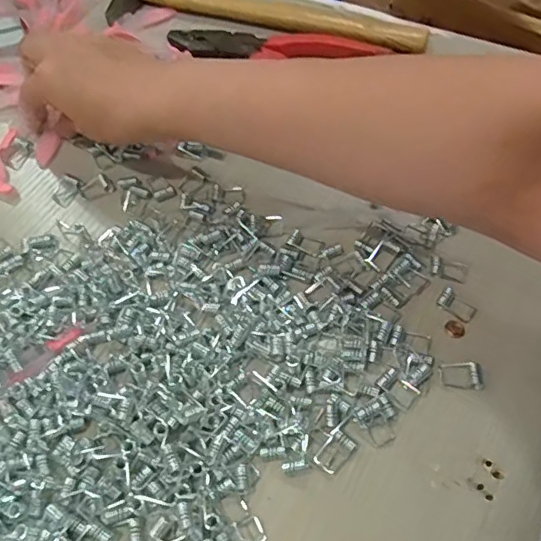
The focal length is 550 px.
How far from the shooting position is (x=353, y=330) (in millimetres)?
320

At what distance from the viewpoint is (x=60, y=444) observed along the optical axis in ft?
0.949

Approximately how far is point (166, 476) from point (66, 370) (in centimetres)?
8.7

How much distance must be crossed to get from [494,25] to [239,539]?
91.1 cm

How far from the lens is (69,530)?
0.863ft

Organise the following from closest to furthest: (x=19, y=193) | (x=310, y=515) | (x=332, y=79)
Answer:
(x=310, y=515)
(x=332, y=79)
(x=19, y=193)

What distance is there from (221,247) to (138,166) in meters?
0.103

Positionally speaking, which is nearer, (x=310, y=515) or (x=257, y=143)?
(x=310, y=515)

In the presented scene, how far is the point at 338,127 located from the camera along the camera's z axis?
298 millimetres

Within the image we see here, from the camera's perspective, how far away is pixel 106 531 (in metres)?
0.265

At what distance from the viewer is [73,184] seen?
394mm

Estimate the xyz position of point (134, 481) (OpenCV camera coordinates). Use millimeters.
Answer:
(-70, 109, 275)

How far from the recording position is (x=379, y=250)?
35.1cm

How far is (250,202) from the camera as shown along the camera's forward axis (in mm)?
389

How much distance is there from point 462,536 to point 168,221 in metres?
0.255

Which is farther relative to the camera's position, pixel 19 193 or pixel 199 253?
pixel 19 193

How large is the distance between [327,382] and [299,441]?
3.7cm

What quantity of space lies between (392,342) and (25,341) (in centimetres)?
21.5

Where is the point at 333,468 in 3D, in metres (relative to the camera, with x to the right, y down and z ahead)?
(0.033, 0.104, 0.283)

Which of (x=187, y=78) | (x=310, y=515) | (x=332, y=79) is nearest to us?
(x=310, y=515)

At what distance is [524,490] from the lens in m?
0.275

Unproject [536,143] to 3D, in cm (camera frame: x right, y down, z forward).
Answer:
(11.4, -5.4, 24.4)

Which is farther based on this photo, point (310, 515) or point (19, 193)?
point (19, 193)
